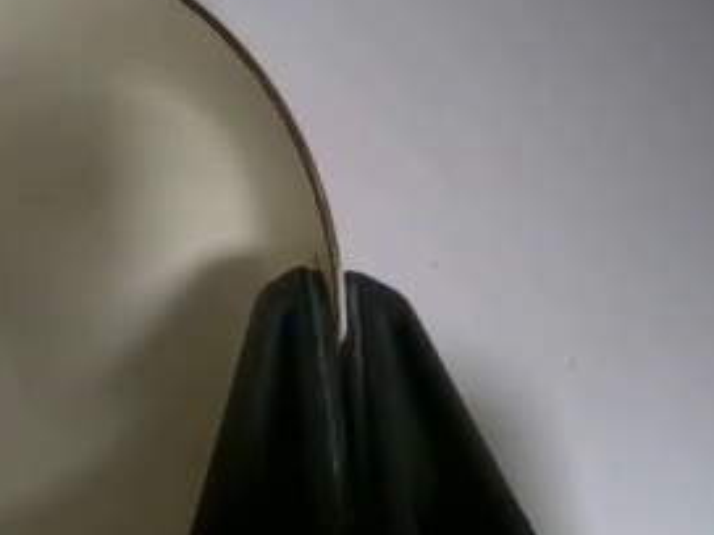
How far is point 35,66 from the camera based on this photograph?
0.170 meters

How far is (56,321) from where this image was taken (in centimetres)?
16.2

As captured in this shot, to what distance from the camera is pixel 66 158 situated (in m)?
0.168

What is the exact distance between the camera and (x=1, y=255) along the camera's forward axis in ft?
0.546

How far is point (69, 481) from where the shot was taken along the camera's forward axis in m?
0.152

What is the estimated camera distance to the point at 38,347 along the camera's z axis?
16.1 centimetres

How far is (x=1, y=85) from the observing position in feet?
0.564

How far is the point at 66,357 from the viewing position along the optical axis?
0.526ft

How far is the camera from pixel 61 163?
16.8 cm
